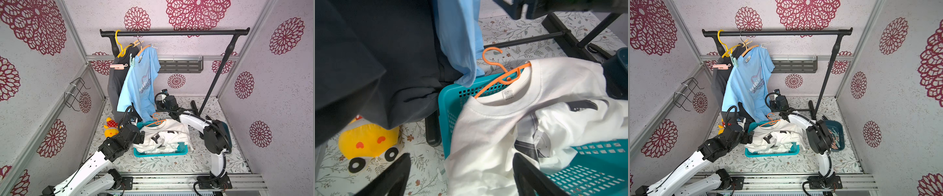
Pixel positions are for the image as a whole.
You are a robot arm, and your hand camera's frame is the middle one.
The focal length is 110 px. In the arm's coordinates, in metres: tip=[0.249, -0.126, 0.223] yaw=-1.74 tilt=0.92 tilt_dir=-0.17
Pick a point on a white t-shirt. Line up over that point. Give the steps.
White t-shirt: pixel (501, 122)
Where the gripper would land: (464, 156)
Error right in the image: about 0.069 m
Error up in the image: about 0.053 m
Image right, in the arm's axes = (cos(yaw), sin(yaw)) = (cos(-1.74), sin(-1.74)) = (-0.168, -0.986)
Image up, in the arm's axes = (-sin(yaw), cos(yaw)) = (0.986, -0.168)
Move = error right * image right + error up * image up = 0.069 * (-0.168, -0.986) + 0.053 * (0.986, -0.168) = (0.041, -0.077) m
New position = tip + move = (0.249, -0.126) + (0.041, -0.077) = (0.290, -0.203) m
Distance to move = sqrt(0.041^2 + (-0.077)^2) = 0.087 m
Lined up before the move (within 0.02 m)? 0.087 >= 0.02, so no
